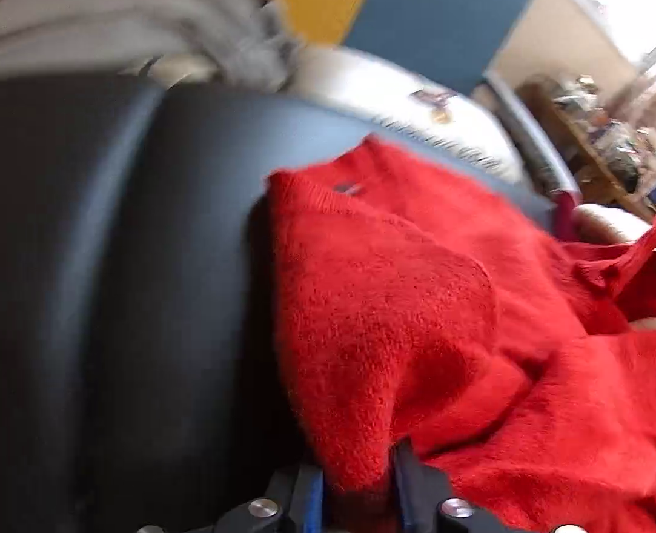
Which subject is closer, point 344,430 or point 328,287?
point 344,430

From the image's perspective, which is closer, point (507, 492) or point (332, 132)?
point (507, 492)

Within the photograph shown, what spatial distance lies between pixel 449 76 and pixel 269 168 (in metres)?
0.777

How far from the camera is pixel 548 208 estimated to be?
45.8cm

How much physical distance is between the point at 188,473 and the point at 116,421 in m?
0.040

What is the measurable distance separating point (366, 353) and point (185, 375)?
9.8cm

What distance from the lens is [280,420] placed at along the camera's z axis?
16.4 centimetres

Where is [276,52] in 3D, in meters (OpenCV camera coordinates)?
(-0.099, -0.403, 0.610)

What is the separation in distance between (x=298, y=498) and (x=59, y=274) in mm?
166

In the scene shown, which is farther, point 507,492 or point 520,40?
point 520,40

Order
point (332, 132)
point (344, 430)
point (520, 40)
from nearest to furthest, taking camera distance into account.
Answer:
point (344, 430), point (332, 132), point (520, 40)

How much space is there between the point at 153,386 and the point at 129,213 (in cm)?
10.6

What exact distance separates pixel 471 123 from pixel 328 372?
72.2cm

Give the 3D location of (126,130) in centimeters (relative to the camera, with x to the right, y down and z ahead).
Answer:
(-14.5, -10.5, 23.2)

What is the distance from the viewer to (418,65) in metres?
0.793

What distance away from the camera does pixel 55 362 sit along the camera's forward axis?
5.31 inches

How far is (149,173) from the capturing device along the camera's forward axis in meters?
0.220

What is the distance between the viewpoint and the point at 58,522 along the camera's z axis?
97 millimetres

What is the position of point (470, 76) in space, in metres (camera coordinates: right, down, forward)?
(0.349, -0.507, 0.826)

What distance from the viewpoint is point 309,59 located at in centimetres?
63.9

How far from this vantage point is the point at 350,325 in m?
0.110

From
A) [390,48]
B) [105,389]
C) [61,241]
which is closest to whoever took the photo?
[105,389]

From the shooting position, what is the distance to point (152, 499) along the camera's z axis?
12.0 centimetres
